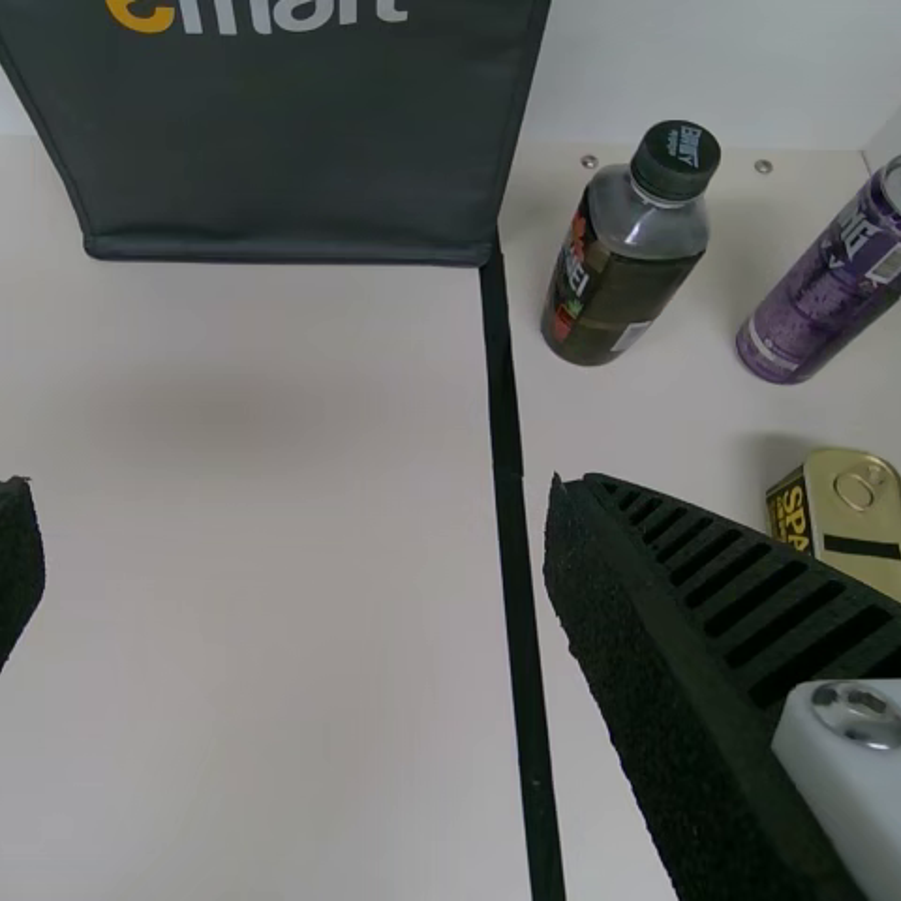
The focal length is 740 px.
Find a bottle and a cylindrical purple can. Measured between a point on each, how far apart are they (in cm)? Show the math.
Bottle: at (635, 243), depth ≈ 39.7 cm
Cylindrical purple can: at (885, 243), depth ≈ 38.3 cm
Gap in the image plane ≈ 12.7 cm
Depth gap = 39.7 - 38.3 = 1.4 cm
Total distance = √(gap in the image plane² + depth gap²) = √(12.7² + 1.4²) = 12.8 cm
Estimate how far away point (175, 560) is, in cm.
44.8
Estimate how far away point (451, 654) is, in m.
0.43
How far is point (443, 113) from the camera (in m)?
0.43
